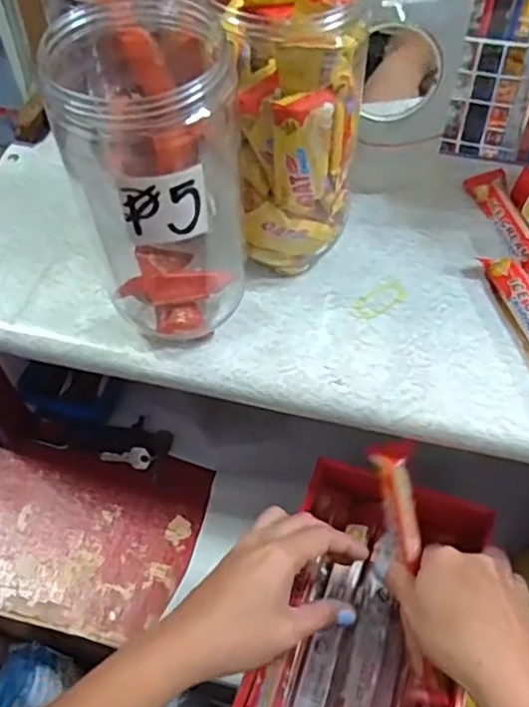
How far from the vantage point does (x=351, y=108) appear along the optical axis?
15.46 inches

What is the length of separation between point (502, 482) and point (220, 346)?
11.82 inches

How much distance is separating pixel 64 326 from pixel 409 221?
0.269 m

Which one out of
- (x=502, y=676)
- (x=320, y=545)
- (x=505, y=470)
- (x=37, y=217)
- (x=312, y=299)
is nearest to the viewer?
(x=502, y=676)

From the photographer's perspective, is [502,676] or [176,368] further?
[176,368]

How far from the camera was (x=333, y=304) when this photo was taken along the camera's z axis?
469 millimetres

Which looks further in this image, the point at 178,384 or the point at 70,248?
the point at 70,248

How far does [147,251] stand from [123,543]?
0.871 ft

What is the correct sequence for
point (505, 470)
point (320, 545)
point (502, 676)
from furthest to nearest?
point (505, 470) > point (320, 545) > point (502, 676)

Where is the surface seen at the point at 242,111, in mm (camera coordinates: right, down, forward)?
(-12, -136, 382)

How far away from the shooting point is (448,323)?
1.498ft

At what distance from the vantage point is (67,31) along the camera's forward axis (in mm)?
328

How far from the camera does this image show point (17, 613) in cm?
54.4

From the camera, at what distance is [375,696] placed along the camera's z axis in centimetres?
47.1

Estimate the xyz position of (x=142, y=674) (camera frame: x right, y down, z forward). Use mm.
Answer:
(-68, 180, 363)

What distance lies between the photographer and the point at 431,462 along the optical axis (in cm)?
60.5

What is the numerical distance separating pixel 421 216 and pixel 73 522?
39.4cm

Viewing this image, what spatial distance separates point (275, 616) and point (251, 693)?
0.110m

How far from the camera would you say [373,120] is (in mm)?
462

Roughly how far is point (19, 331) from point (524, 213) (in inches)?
14.72

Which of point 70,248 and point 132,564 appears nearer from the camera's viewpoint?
point 70,248

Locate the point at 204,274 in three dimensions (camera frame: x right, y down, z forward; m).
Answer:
(-0.038, -0.050, 0.423)

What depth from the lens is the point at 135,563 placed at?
1.847 ft
